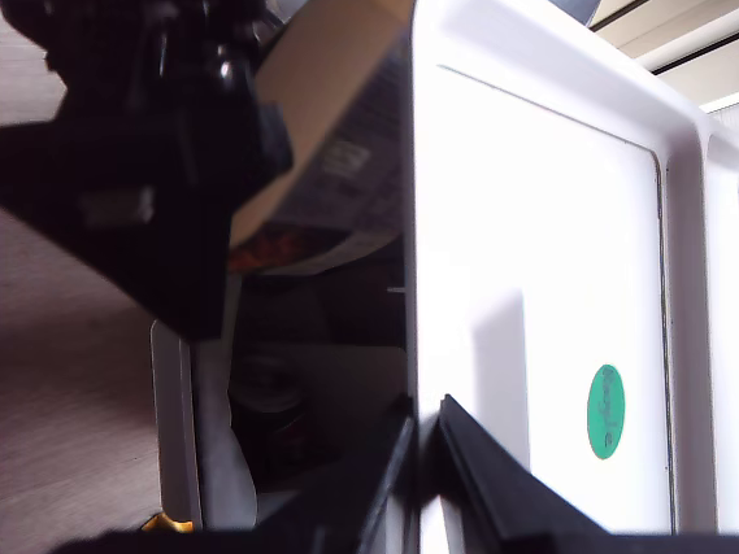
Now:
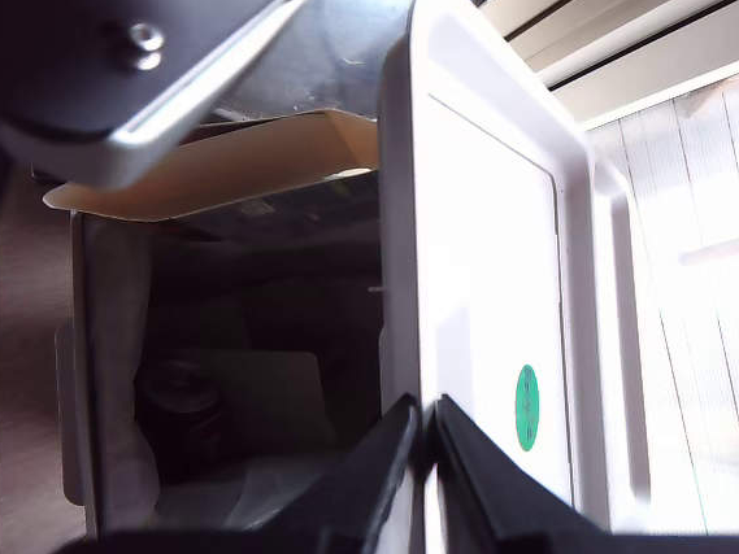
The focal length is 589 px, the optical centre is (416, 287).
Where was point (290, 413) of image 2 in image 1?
[379, 416]
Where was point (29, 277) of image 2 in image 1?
hidden
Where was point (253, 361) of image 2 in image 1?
[341, 359]
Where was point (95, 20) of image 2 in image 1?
moved
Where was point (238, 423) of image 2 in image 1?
[322, 425]
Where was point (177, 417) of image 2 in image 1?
[261, 416]
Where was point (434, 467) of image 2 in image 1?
moved
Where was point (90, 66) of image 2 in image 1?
moved
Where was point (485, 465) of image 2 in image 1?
on the gripper
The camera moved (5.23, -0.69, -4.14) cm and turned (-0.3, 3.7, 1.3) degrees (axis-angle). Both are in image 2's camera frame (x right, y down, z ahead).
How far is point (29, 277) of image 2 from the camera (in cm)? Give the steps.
Match in image 1: hidden, so can't triangulate
Depth: about 85.5 cm
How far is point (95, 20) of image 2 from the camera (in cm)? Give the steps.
Match in image 1: it moved, so can't triangulate
Depth: about 9.9 cm
